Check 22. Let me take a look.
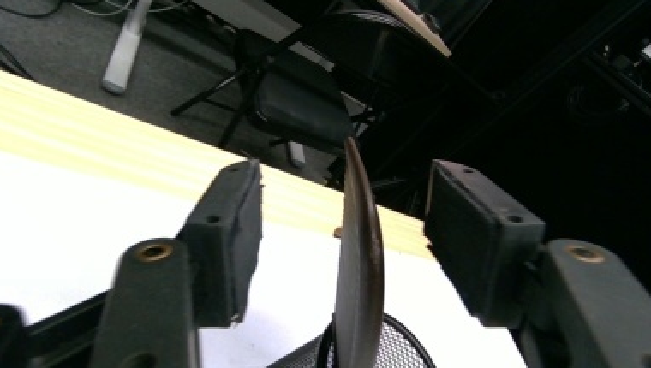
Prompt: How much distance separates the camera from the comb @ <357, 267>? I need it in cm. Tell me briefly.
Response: Depth: 8.5 cm.

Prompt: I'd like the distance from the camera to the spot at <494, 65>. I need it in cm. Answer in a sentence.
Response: The camera is 119.1 cm from the spot at <494, 65>.

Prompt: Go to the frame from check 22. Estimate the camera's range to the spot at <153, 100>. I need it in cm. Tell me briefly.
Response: Roughly 131.1 cm.

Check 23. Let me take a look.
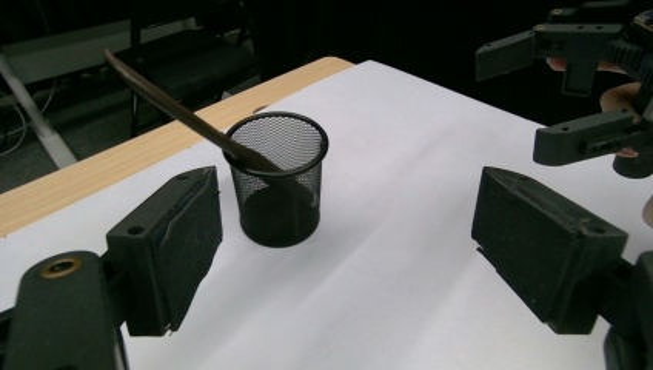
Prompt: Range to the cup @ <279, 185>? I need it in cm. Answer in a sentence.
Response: Its depth is about 26.7 cm.

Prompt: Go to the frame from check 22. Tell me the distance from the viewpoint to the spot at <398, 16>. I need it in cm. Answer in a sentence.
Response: I'd say 102.3 cm.

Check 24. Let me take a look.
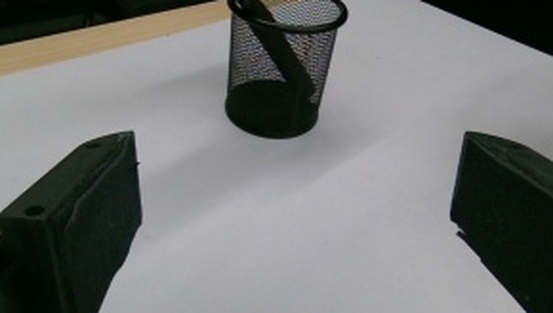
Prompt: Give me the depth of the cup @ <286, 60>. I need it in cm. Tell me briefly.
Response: Looks like 29.5 cm.

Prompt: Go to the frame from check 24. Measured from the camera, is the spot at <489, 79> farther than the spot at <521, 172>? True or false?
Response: True

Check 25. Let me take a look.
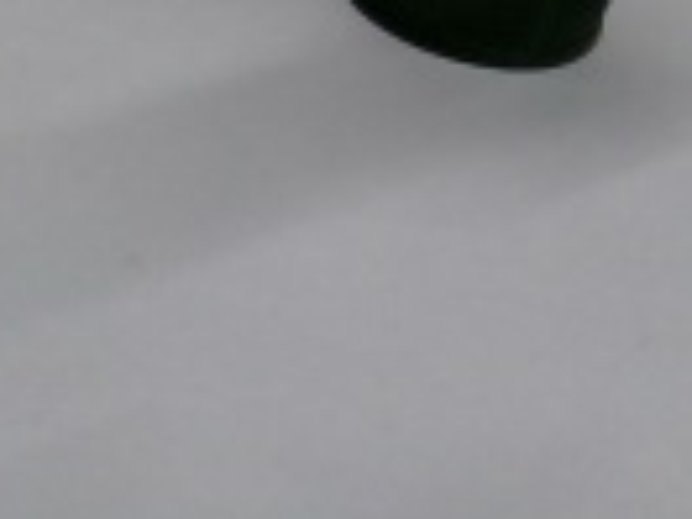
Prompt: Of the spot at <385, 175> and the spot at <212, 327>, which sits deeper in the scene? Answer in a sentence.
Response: The spot at <385, 175> is farther.

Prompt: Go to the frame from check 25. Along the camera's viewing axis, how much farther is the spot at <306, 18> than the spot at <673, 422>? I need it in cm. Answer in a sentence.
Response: It's 9.1 cm farther away.

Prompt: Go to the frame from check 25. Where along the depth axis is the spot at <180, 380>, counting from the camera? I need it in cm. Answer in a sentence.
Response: That's 21.7 cm.

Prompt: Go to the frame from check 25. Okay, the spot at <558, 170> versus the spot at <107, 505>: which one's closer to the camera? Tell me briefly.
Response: The spot at <107, 505>, I think.

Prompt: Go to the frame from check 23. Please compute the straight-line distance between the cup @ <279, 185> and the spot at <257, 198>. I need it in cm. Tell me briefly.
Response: About 2.7 cm, straight-line.

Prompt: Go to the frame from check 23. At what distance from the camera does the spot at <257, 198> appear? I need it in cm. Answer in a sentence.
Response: It's 28.1 cm away.

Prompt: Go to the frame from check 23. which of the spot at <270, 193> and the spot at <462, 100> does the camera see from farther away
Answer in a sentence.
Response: I'd go with the spot at <462, 100>.

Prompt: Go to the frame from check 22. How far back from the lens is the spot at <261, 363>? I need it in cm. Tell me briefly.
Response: Approximately 25.3 cm.

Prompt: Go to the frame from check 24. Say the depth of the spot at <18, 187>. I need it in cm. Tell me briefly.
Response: Maybe 27.1 cm.

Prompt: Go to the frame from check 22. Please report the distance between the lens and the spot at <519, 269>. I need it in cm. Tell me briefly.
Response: Roughly 7.9 cm from the viewpoint.

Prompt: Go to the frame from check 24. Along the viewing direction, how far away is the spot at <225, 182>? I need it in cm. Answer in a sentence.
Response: The spot at <225, 182> sits about 30.0 cm away.

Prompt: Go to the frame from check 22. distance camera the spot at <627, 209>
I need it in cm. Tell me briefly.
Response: About 99.7 cm.

